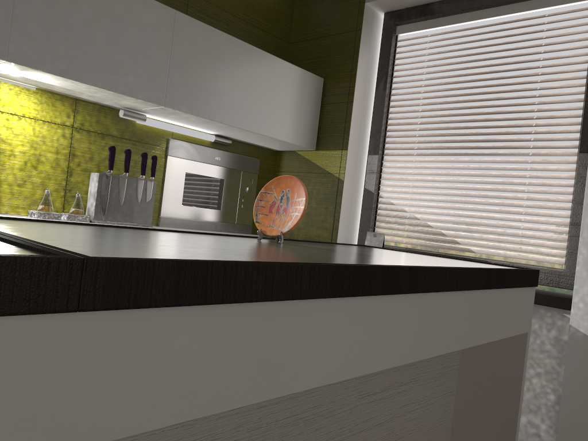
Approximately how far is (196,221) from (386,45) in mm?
1500

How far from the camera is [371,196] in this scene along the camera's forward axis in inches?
116

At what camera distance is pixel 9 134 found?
2.10 metres

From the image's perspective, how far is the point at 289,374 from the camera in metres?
0.75

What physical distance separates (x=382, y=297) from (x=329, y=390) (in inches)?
14.5

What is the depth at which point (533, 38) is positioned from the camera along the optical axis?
2.46 meters

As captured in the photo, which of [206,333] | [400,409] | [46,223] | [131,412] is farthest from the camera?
[400,409]

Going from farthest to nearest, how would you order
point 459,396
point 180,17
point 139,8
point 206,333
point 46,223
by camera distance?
point 180,17
point 139,8
point 459,396
point 46,223
point 206,333

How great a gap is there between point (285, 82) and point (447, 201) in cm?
108

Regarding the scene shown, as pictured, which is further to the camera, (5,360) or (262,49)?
(262,49)

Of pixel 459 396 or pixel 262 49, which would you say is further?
pixel 262 49

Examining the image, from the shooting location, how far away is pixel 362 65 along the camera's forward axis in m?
2.94

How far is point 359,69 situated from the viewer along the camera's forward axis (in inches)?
115

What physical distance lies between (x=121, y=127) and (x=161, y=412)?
2.11 m

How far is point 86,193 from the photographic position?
7.77 feet

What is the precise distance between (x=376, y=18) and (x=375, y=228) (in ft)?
4.06

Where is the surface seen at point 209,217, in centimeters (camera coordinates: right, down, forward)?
(-48, -2, 289)

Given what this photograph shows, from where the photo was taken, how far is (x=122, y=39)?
2078 millimetres

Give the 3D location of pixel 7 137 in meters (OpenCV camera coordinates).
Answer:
(-1.18, -0.34, 2.10)

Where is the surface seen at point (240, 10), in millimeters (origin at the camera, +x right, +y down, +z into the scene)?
(-308, -1216, 2951)

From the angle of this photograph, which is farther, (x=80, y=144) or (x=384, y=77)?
(x=384, y=77)

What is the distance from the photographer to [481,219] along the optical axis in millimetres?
11877

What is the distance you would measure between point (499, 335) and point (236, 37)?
2260mm
